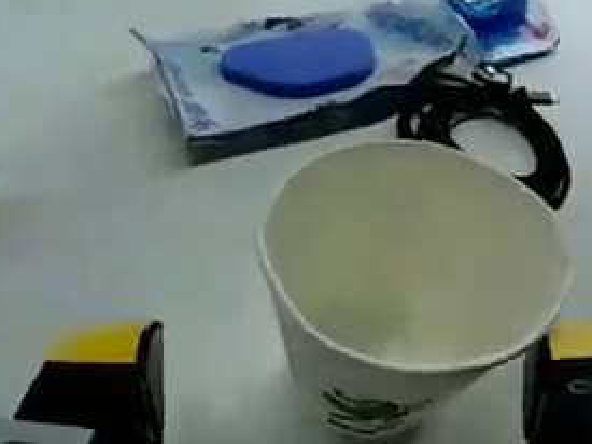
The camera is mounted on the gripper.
Q1. Work out whether pixel (x=588, y=214) or pixel (x=162, y=257) is the more distant one.
A1. pixel (x=588, y=214)

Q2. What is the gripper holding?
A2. nothing; its jaws are open around the paper cup

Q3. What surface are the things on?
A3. a plain white surface

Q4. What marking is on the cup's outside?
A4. a green printed design

Q5. Check which of the white paper cup at (x=407, y=289) and the spot at (x=293, y=70) is farther from the camera.
A5. the spot at (x=293, y=70)

Q6. Depth reading at the blue tissue pack at (x=494, y=18)?
A6. 345 millimeters

